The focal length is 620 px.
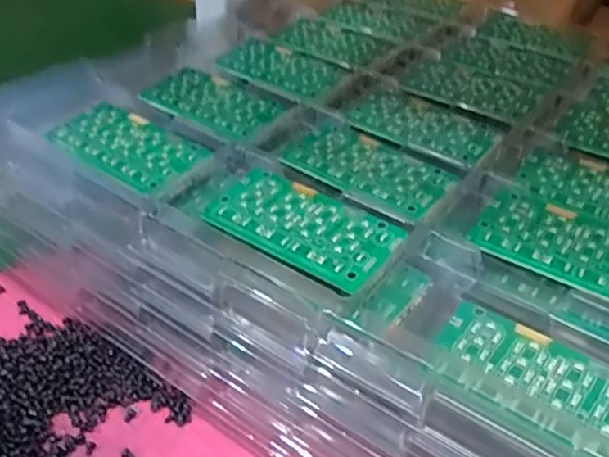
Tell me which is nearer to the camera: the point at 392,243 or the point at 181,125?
the point at 392,243

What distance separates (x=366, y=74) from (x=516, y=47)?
0.485 ft

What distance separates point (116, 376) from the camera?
0.34 meters

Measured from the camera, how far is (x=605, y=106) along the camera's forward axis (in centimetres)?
43.1

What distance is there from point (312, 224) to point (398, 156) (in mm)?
84

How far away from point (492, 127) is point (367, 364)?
20.5 centimetres

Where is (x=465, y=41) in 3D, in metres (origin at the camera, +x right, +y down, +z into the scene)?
(0.133, -0.155, 0.513)

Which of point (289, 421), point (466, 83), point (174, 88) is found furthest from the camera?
point (466, 83)

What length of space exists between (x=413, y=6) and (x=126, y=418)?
0.43 m

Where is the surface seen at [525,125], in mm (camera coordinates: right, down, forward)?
(143, -66, 398)

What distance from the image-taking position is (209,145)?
34.1cm

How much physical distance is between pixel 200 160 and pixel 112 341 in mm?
120

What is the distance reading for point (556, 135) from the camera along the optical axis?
397mm

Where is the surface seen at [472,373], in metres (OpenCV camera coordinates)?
(0.070, 0.060, 0.256)

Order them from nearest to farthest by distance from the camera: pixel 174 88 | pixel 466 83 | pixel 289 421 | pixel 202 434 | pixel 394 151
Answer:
pixel 289 421
pixel 202 434
pixel 394 151
pixel 174 88
pixel 466 83

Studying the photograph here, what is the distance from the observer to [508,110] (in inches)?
16.36

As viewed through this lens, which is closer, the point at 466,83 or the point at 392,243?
the point at 392,243

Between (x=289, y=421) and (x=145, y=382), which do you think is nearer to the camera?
(x=289, y=421)

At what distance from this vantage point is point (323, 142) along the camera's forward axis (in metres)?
0.36

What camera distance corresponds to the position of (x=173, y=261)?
11.42 inches

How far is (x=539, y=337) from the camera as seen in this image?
0.875ft

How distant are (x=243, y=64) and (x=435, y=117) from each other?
142 mm

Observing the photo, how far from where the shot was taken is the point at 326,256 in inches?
11.19
